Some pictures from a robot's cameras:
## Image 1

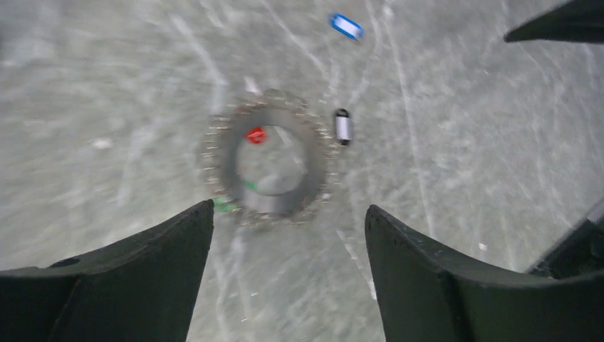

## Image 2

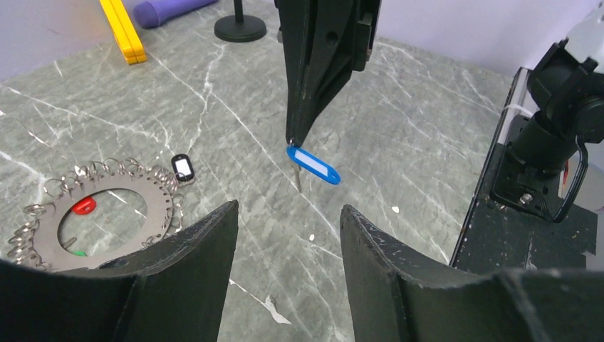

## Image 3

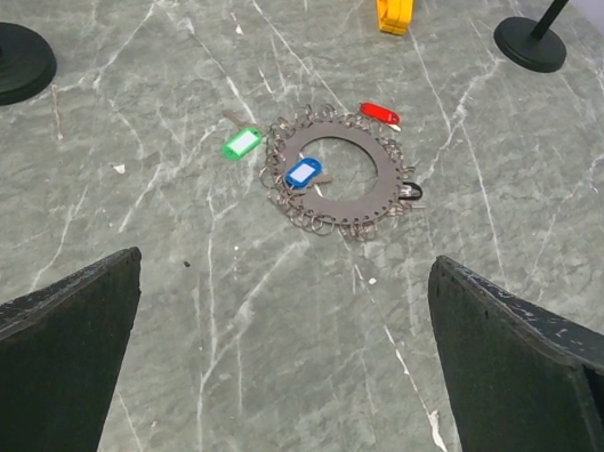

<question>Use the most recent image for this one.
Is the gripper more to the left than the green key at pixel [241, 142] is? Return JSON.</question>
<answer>{"value": false}</answer>
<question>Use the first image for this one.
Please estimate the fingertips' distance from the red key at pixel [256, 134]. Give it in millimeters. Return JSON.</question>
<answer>{"value_mm": 236}</answer>
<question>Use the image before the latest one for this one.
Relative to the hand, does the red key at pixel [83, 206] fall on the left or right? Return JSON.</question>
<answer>{"value": "left"}</answer>
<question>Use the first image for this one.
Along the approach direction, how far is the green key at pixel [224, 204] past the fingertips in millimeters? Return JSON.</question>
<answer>{"value_mm": 112}</answer>
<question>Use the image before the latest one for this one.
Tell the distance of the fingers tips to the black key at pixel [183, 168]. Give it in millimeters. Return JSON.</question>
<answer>{"value_mm": 273}</answer>
